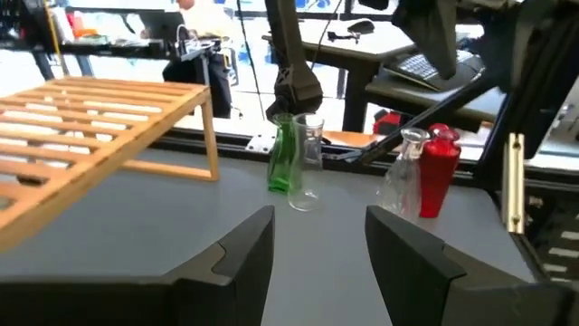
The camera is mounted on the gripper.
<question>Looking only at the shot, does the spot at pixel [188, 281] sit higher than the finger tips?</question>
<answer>No.</answer>
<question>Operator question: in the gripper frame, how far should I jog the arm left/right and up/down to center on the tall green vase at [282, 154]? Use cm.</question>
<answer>Left: 2.7 cm and down: 9.0 cm.</answer>
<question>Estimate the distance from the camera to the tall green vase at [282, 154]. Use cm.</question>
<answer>47.8 cm.</answer>
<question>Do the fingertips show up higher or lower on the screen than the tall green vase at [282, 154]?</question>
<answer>Lower.</answer>
